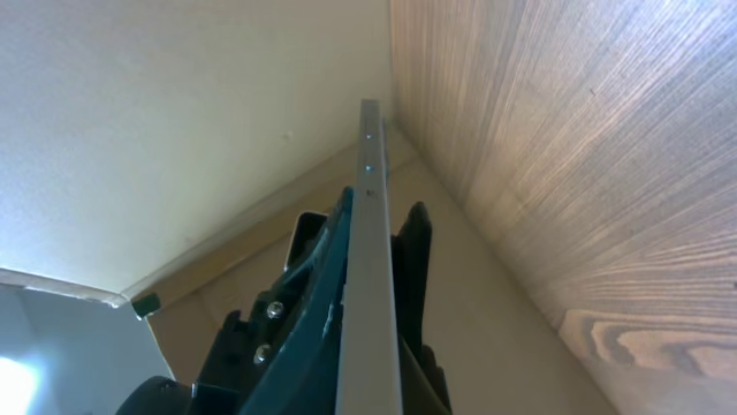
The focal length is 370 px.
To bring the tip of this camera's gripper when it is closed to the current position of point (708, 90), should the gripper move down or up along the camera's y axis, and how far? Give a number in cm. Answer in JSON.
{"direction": "up", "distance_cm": 11.4}

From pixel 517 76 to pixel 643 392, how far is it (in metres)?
0.519

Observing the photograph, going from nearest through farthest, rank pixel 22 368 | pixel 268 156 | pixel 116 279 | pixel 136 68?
pixel 136 68 < pixel 268 156 < pixel 116 279 < pixel 22 368

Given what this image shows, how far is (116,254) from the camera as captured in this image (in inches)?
29.32

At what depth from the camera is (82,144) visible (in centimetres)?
50.3

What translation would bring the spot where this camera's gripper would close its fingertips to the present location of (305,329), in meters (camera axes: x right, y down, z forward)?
(-0.016, -0.001, 0.007)

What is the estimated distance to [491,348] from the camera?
742 millimetres

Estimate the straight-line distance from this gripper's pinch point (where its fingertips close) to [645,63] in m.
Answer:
0.318

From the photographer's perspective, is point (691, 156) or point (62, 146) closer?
point (691, 156)

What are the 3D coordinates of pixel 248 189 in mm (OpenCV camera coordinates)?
(-257, -37, 823)

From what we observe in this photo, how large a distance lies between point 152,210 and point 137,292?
1.085 feet

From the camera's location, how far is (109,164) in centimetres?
55.6

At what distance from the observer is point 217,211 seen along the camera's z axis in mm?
825

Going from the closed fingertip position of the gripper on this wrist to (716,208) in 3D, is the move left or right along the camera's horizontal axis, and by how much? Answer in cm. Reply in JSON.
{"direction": "right", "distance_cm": 28.1}

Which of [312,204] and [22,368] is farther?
[22,368]

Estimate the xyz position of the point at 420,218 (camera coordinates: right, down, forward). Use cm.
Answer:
(1.7, 0.4, 11.4)

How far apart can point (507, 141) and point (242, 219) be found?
25.15 inches

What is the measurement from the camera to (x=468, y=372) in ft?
2.407

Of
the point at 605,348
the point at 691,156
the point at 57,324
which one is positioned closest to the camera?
the point at 691,156

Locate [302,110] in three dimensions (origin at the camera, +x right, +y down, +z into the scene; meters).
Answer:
(-0.117, -0.181, 0.700)

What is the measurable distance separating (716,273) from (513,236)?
0.346 m

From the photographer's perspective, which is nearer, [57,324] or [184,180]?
[184,180]

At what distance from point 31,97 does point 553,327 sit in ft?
2.935

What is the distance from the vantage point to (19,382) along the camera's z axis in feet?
6.014

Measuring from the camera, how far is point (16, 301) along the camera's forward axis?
205.5cm

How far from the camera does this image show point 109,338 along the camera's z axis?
6.454 feet

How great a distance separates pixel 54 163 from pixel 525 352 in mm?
846
